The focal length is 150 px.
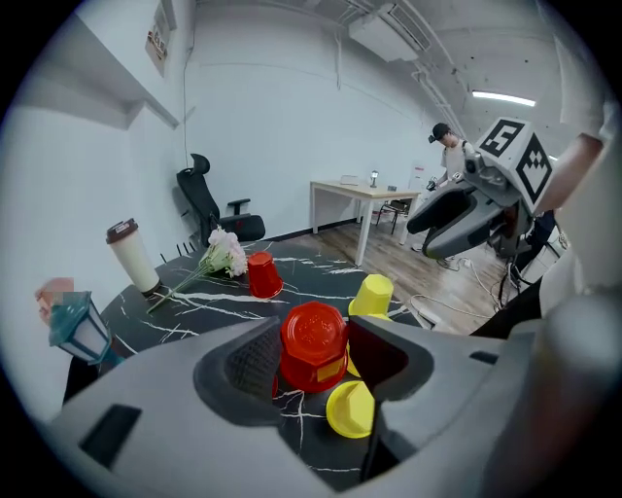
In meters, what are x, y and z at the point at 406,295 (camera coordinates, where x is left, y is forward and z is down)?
(-0.835, 1.158, 0.446)

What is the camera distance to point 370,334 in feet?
0.275

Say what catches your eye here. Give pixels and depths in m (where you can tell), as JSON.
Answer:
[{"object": "white wall", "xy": [277, 126], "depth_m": 1.299}, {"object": "black office chair", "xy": [208, 201], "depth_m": 1.124}, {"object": "pale desk", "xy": [358, 190], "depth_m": 1.278}, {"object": "black marble table", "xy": [200, 308], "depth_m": 0.247}, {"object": "ceiling light strip", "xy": [502, 97]}]

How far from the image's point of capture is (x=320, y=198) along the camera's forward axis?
6.532 ft

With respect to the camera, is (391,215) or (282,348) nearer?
(282,348)

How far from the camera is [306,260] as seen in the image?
1.321ft

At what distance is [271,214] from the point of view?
5.696 feet

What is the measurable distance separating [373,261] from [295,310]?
1648 millimetres

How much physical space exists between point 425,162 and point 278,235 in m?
3.891

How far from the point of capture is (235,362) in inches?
2.22

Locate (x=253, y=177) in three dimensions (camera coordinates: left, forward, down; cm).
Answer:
(65.3, 143.0, -73.5)

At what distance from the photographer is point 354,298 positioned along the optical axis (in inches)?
11.34

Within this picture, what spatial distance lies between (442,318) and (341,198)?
1.956 meters

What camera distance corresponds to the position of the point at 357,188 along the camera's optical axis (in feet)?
4.561

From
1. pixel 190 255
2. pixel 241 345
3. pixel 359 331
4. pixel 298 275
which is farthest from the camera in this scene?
pixel 190 255

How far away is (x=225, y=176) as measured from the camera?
1276mm

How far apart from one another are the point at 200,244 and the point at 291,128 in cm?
153.6

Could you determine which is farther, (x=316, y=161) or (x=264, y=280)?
(x=316, y=161)
